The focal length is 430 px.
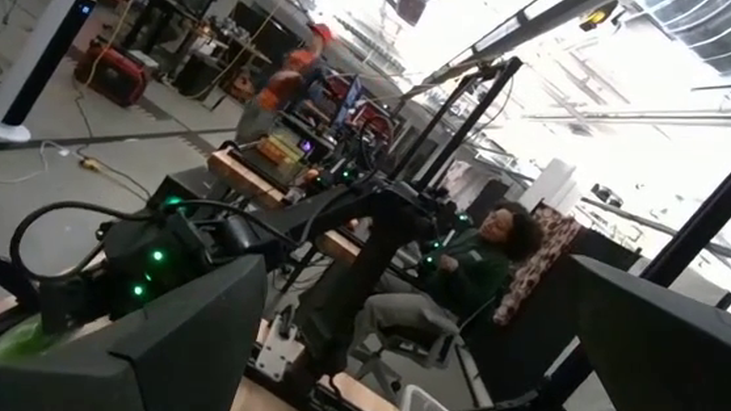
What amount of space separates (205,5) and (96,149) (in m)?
2.842

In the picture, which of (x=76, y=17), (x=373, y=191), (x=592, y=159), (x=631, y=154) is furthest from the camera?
(x=592, y=159)

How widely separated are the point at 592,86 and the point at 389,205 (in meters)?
4.311

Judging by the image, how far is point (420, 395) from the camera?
714 mm

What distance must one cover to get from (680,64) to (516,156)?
2326 mm

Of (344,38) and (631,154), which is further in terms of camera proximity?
(344,38)

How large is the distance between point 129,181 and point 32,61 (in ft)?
2.822

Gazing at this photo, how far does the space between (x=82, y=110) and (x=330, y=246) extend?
2.804 metres

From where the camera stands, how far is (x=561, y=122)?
197.63 inches

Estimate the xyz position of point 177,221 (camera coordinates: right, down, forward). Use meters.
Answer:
(-0.187, 0.016, 0.431)

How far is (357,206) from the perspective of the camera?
56.7cm

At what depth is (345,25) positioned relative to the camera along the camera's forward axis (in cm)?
510.5

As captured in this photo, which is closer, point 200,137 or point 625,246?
point 625,246

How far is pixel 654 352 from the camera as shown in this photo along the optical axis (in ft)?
0.243

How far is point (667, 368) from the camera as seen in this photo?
0.071 meters

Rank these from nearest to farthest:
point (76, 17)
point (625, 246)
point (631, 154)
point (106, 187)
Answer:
point (76, 17), point (106, 187), point (625, 246), point (631, 154)

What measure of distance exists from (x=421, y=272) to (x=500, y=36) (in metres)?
2.020

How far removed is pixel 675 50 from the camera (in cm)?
290.5

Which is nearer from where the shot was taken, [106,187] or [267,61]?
[106,187]

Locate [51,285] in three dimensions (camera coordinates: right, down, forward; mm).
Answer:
(-307, 79, 425)

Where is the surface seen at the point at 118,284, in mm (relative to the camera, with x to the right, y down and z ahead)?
(-256, 82, 449)

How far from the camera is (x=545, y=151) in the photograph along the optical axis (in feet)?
16.834

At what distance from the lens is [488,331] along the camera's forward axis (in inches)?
153.94
